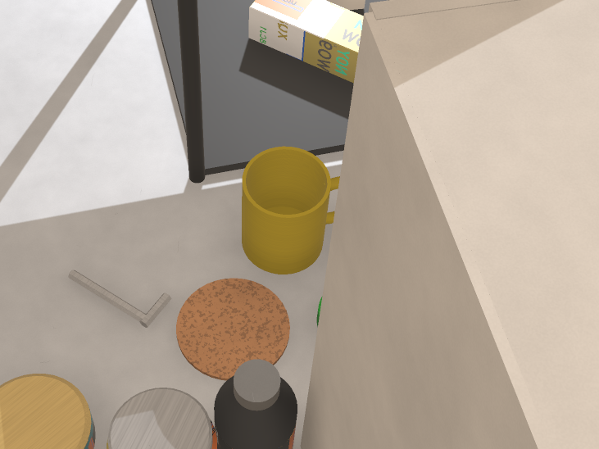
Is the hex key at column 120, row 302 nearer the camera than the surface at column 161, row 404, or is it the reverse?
the surface at column 161, row 404
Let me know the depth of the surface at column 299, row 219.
76.0 centimeters
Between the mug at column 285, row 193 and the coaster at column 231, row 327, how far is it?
13.1 centimeters
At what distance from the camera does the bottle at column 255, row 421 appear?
62.6 centimeters
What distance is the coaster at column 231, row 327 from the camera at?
79.0 centimeters
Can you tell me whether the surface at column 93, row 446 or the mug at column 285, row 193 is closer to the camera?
the surface at column 93, row 446
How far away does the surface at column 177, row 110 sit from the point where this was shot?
92.1 centimeters
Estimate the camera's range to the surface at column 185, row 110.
79.6 centimeters
